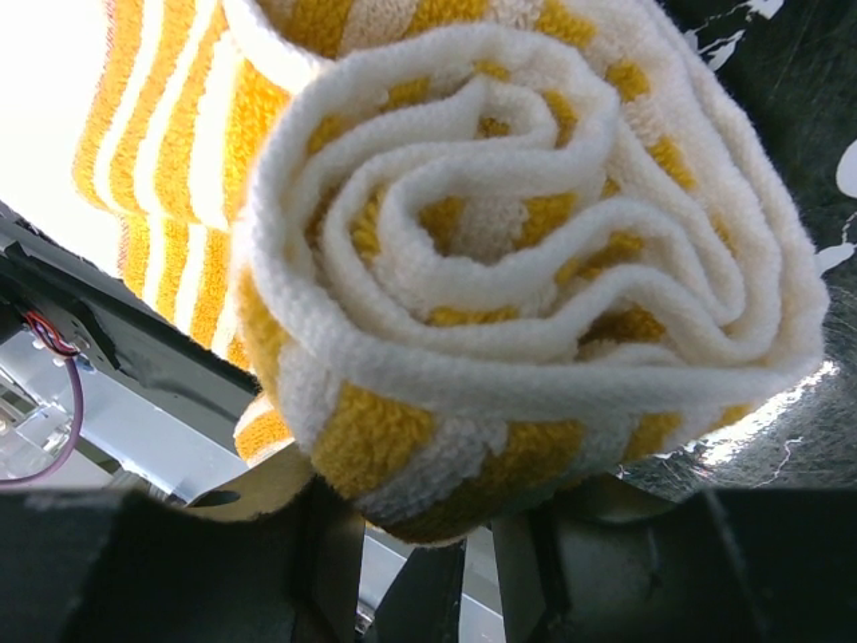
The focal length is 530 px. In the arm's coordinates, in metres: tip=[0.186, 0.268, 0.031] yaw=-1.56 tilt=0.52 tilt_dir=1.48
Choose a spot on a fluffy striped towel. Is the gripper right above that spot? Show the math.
Fluffy striped towel: pixel (522, 271)
Where the gripper would land: (460, 348)
Offset right in the image ≈ 0.030 m
Offset up in the image ≈ 0.077 m
Image right, in the arm's axes = (cos(yaw), sin(yaw)) = (cos(-1.56), sin(-1.56)) = (0.011, -1.000)
Image up, in the arm's axes = (-sin(yaw), cos(yaw)) = (1.000, 0.011)
Move = offset right * image right + offset up * image up = 0.030 * (0.011, -1.000) + 0.077 * (1.000, 0.011) = (0.077, -0.029) m
Goal = tip + move = (0.186, 0.268) + (0.077, -0.029) = (0.263, 0.239) m
Distance to move = sqrt(0.077^2 + (-0.029)^2) = 0.082 m
Lined up (within 0.02 m)? 0.082 >= 0.02, so no
